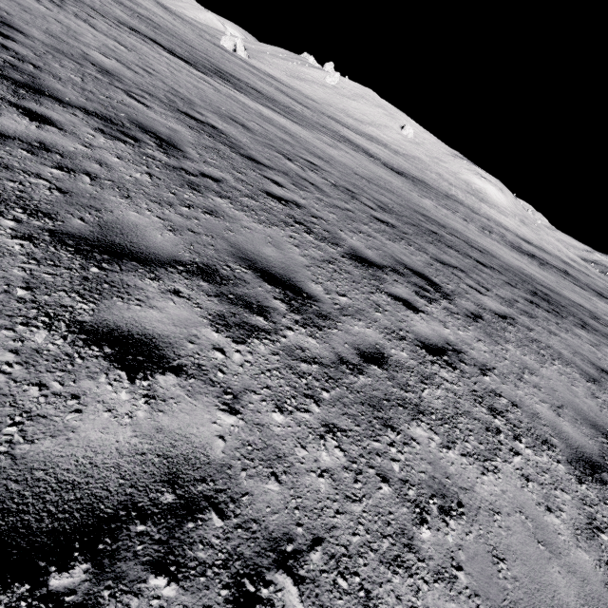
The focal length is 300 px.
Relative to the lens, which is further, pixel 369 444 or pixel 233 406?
pixel 369 444

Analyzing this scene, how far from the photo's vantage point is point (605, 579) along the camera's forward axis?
7.99 ft

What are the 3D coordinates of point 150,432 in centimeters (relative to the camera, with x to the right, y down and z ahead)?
(-85, 72, 169)

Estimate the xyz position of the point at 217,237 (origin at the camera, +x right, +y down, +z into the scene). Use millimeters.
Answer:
(-1077, -818, 3766)

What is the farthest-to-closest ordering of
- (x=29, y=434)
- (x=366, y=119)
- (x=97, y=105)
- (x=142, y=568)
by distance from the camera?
(x=366, y=119) → (x=97, y=105) → (x=29, y=434) → (x=142, y=568)

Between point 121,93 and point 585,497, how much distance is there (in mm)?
10211

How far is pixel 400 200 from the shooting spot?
47.8ft

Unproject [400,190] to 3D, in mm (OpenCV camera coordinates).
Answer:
(5774, -6798, 18203)

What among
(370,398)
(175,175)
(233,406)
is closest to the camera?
(233,406)

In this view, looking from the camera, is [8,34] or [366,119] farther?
[366,119]

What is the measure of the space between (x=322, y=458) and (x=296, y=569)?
644 mm

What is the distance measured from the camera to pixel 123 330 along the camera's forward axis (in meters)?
2.11

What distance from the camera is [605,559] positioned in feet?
8.58

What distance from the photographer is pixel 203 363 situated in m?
2.22

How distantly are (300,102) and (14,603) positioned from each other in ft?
175

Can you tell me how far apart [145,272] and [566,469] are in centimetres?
489

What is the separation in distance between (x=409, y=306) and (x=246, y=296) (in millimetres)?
2983

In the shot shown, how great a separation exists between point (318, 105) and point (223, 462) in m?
67.9

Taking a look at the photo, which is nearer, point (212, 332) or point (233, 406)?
point (233, 406)

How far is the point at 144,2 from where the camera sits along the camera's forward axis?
158 ft

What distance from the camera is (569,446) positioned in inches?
151

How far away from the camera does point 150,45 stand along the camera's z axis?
16156mm

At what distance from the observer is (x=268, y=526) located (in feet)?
5.29
